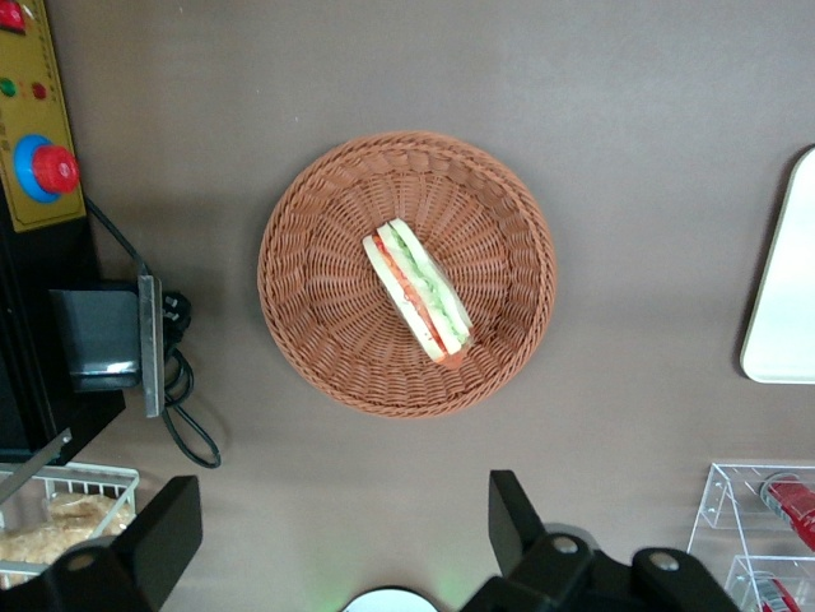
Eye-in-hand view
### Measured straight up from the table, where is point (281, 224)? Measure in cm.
5.7

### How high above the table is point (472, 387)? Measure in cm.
5.1

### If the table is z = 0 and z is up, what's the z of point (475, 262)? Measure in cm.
1.8

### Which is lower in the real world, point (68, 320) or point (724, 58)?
point (724, 58)

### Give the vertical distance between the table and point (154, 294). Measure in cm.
7.3

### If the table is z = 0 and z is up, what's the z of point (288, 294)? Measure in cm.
3.6

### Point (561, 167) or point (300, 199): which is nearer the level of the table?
point (561, 167)

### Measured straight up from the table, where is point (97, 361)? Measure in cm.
6.8

